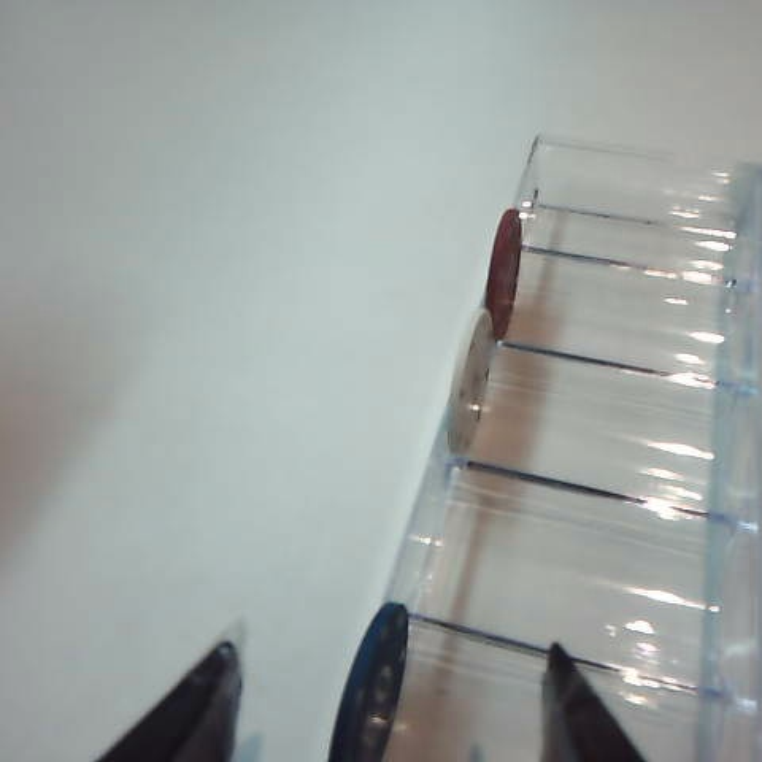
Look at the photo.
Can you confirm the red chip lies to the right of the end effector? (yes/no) Yes
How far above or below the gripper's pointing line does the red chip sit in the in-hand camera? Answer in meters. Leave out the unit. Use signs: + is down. -0.008
